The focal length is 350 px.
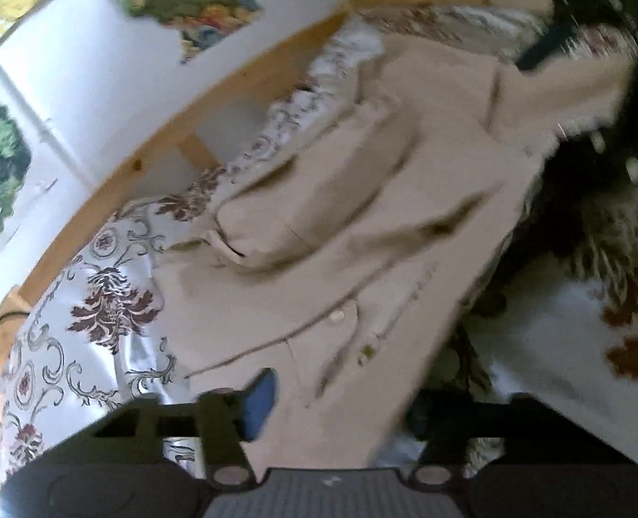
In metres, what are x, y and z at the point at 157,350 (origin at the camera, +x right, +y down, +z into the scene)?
(-0.198, 0.108, 0.378)

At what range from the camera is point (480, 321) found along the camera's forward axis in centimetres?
19.8

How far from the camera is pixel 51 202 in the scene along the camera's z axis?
575 mm

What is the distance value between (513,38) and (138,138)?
745 mm

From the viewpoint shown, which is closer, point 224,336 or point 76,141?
point 224,336

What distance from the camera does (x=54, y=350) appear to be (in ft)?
1.189

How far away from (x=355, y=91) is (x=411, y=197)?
0.285m

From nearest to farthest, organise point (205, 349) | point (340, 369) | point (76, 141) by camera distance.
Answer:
point (340, 369) < point (205, 349) < point (76, 141)

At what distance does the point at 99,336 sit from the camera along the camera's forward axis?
38.3cm

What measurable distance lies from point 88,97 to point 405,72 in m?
0.627

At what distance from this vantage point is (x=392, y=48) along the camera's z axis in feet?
1.615

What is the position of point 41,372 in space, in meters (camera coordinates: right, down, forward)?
(-0.387, 0.143, 0.341)

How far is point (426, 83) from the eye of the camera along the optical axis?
16.18 inches

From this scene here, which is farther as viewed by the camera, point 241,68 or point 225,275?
point 241,68

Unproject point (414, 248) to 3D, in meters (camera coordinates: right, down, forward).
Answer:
(0.081, -0.010, 0.288)

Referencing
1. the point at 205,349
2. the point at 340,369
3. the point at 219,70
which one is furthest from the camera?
the point at 219,70

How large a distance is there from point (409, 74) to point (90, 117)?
0.628 m

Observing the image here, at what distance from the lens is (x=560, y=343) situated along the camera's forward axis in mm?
155

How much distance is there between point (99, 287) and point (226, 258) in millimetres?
229

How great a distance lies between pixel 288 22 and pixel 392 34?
0.330m

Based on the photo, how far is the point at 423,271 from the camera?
0.858 ft

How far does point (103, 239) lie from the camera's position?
0.541 m

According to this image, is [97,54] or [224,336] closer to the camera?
[224,336]
